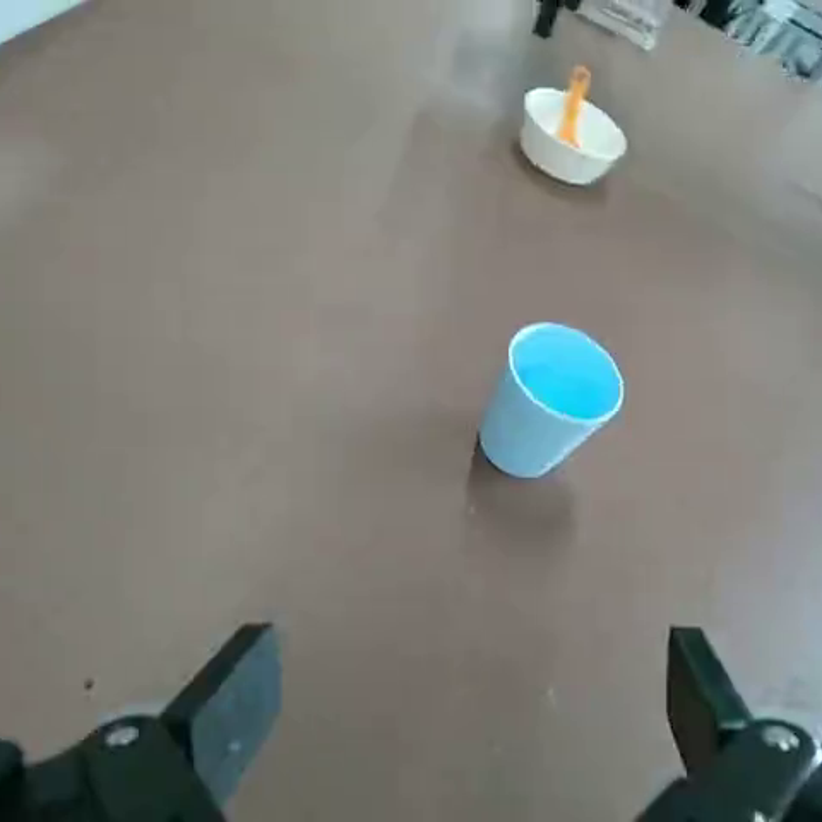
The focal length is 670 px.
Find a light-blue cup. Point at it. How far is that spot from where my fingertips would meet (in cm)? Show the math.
Where the fingertips would meet: at (476, 636), depth: about 15.6 cm
Light-blue cup: at (560, 389), depth: about 44.5 cm
Ahead = object depth - fingertip depth = 44.5 - 15.6 = 28.9 cm
Right of the fingertips: about 4.1 cm
Down from the fingertips: about -7.1 cm
Distance = sqrt(ahead^2 + right^2 + down^2) = sqrt(28.9^2 + 4.1^2 + (-7.1)^2) = 30.0 cm
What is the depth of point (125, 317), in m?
0.413
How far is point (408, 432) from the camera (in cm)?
44.3
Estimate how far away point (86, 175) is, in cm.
47.2
